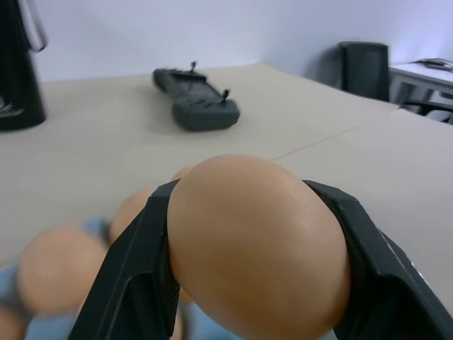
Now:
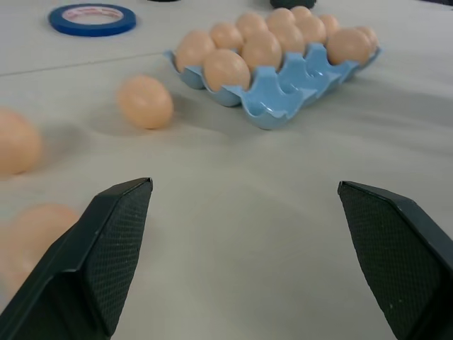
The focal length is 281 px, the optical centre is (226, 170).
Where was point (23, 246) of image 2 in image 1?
out of view
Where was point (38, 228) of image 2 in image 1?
out of view
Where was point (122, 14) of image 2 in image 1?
out of view
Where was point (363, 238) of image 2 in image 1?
on the gripper
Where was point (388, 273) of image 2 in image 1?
on the gripper
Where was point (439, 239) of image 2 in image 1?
on the gripper
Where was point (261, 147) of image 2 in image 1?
out of view
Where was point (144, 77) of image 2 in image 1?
out of view
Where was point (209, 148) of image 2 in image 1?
out of view
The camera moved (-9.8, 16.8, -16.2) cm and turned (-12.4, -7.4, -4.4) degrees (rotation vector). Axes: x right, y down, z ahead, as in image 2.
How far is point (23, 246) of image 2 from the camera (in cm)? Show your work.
In image 1: out of view, so can't triangulate
Estimated depth ≈ 11.3 cm
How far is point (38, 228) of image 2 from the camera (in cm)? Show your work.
In image 1: out of view, so can't triangulate
Estimated depth ≈ 11.5 cm
